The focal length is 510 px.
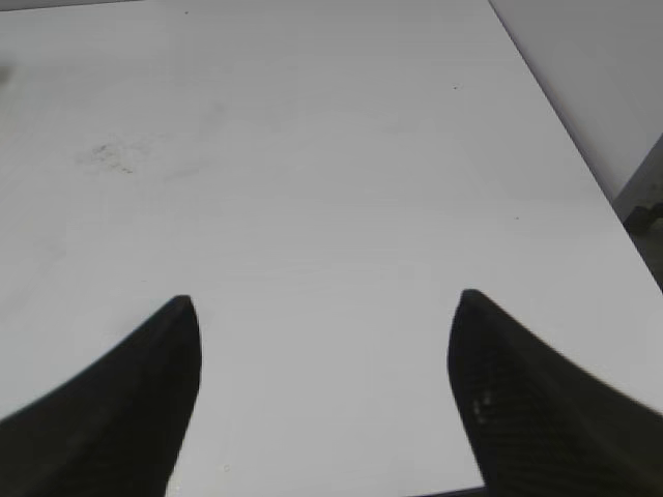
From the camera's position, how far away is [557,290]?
0.38 meters

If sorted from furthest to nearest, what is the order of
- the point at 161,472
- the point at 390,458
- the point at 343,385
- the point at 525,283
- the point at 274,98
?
1. the point at 274,98
2. the point at 525,283
3. the point at 343,385
4. the point at 390,458
5. the point at 161,472

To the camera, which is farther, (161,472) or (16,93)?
(16,93)

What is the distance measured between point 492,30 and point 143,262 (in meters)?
0.45

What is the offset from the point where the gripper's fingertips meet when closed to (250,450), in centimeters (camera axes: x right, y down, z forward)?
(-5.0, 11.1, 19.3)

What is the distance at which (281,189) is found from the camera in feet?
1.44

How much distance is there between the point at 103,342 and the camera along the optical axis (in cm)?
35.5

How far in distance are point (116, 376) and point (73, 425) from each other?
0.01 meters

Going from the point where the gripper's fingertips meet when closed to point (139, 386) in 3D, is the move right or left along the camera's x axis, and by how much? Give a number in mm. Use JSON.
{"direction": "left", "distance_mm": 30}

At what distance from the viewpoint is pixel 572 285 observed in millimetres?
386

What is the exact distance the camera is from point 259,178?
1.467ft

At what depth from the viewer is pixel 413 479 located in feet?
1.00

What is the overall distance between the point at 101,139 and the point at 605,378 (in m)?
0.46

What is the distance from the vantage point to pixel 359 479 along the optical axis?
0.30m

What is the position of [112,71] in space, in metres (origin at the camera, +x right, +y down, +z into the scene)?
(-0.230, -0.164, 0.533)

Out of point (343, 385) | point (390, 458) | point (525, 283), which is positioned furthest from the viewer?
point (525, 283)

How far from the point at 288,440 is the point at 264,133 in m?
0.28

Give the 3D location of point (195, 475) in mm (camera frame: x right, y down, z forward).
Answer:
(-82, 147, 305)

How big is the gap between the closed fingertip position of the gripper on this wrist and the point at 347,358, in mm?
237

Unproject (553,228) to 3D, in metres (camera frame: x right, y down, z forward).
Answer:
(0.180, -0.001, 0.418)

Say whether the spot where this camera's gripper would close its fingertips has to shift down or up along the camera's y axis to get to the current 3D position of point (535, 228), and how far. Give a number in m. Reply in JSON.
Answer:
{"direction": "up", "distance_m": 0.026}

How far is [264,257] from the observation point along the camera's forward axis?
39.8 cm

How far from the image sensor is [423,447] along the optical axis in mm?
316

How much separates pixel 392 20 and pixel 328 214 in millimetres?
296

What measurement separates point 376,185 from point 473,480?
23.8 centimetres

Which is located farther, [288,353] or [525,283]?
[525,283]

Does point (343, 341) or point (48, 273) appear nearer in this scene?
point (343, 341)
